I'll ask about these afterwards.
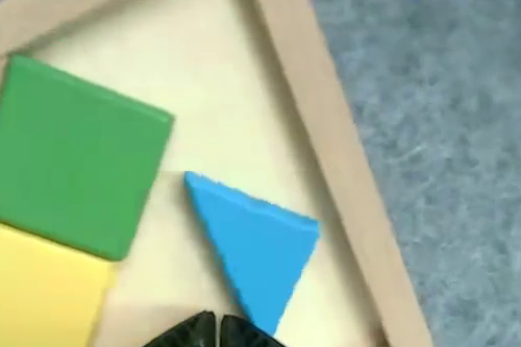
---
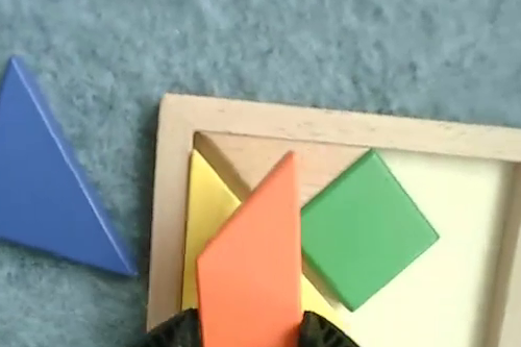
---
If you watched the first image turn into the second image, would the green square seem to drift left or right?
Right
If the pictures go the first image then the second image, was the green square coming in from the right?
No
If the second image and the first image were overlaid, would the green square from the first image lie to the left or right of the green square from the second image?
Left
